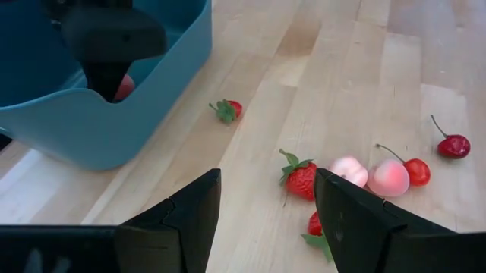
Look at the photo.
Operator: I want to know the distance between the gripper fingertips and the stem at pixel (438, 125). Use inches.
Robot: ~10.1 inches
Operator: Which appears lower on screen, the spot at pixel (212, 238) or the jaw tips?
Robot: the spot at pixel (212, 238)
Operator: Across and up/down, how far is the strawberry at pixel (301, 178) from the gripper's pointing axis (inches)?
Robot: 1.5 inches to the right, then 1.9 inches down
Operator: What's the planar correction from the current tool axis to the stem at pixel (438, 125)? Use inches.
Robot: 7.9 inches to the right, then 0.8 inches down
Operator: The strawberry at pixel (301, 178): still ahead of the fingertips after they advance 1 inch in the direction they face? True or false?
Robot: true
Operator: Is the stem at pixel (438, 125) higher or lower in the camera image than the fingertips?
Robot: higher
